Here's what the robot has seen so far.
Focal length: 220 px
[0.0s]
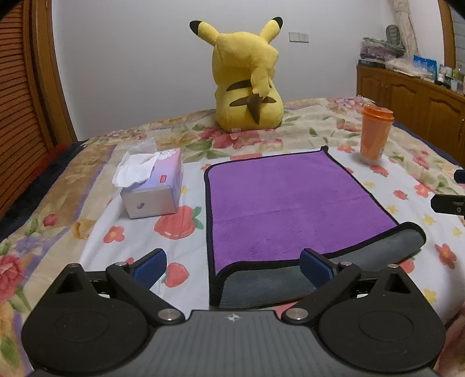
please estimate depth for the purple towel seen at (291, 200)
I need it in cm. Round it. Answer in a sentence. The distance from the camera to the purple towel seen at (291, 200) is 35 centimetres.
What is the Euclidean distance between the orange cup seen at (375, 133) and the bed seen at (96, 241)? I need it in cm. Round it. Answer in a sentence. The orange cup seen at (375, 133) and the bed seen at (96, 241) sit about 60 centimetres from each other.
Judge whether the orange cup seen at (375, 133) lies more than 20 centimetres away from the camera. yes
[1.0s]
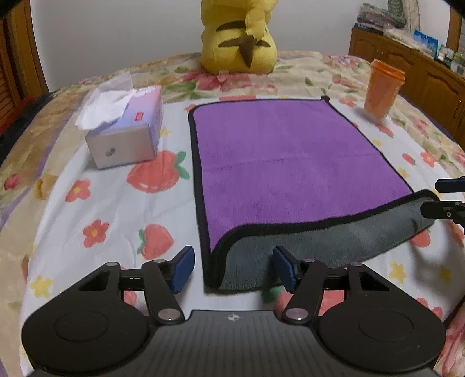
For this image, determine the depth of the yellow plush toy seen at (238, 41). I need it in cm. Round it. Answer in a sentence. The distance from the camera to the yellow plush toy seen at (238, 41) is 48 centimetres.
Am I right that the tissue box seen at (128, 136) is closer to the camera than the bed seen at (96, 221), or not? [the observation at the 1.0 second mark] no
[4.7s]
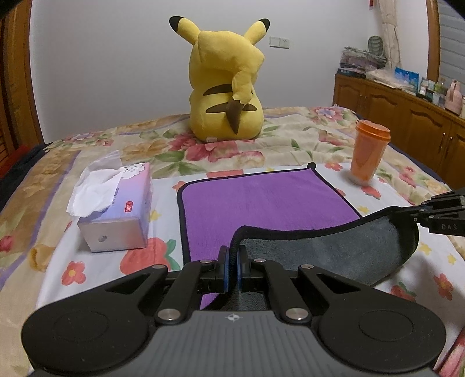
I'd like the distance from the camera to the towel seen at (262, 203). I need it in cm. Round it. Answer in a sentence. The distance from the camera to the towel seen at (262, 203) is 36 centimetres.
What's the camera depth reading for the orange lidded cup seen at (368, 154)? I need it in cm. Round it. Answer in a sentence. The distance from the camera to the orange lidded cup seen at (368, 154) is 39 centimetres.
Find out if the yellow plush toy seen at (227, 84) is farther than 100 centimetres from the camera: no
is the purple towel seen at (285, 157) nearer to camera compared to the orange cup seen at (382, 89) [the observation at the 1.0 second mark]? yes
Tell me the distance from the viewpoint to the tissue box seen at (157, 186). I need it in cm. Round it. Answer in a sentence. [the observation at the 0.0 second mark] Measured from the camera, the tissue box seen at (157, 186) is 33 centimetres away.
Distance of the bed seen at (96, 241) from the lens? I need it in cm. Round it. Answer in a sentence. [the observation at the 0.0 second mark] The camera sees the bed seen at (96, 241) at a depth of 31 centimetres.
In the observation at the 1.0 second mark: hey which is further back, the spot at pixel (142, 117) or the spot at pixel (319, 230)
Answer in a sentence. Of the spot at pixel (142, 117) and the spot at pixel (319, 230), the one with the larger depth is the spot at pixel (142, 117).
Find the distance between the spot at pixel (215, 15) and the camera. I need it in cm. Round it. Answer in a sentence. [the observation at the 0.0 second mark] From where the picture was taken, the spot at pixel (215, 15) is about 116 centimetres away.
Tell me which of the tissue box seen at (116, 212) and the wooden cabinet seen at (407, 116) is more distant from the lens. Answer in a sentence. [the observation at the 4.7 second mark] Comparing the wooden cabinet seen at (407, 116) and the tissue box seen at (116, 212), the more distant object is the wooden cabinet.
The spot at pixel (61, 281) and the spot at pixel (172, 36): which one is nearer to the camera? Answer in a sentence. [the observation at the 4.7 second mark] Depth-wise, of the spot at pixel (61, 281) and the spot at pixel (172, 36), the nearer is the spot at pixel (61, 281).
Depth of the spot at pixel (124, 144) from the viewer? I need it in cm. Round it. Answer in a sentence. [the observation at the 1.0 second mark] The spot at pixel (124, 144) has a depth from the camera of 24 centimetres.
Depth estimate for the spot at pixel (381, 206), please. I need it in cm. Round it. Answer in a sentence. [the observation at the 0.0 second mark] From where the picture was taken, the spot at pixel (381, 206) is about 32 centimetres away.
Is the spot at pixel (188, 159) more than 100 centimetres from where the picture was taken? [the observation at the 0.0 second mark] no
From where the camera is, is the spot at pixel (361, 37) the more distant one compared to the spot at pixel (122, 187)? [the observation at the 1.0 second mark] yes
